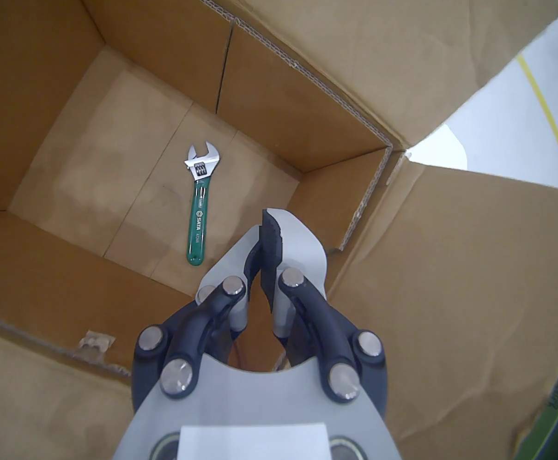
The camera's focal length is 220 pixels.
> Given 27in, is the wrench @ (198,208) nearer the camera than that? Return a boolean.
true
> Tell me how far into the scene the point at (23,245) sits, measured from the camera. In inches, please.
About 7.1in from the camera.
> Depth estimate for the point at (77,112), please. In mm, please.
Close to 222mm.
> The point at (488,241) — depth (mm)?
Looks like 126mm.
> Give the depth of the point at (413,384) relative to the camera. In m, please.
0.120m from the camera.
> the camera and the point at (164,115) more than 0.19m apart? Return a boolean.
true
